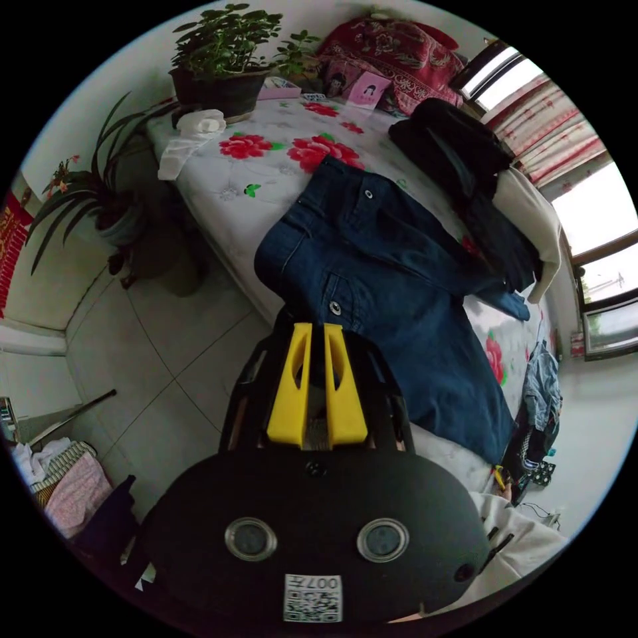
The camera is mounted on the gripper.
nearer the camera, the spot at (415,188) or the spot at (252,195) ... spot at (252,195)
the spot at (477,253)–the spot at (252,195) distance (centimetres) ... 70.9
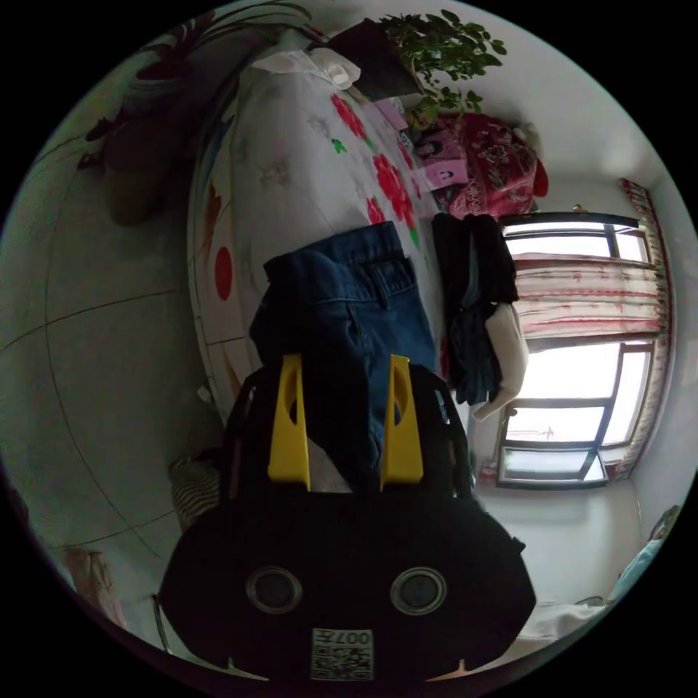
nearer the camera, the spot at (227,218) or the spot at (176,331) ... spot at (227,218)
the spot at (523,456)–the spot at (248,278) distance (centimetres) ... 331.0
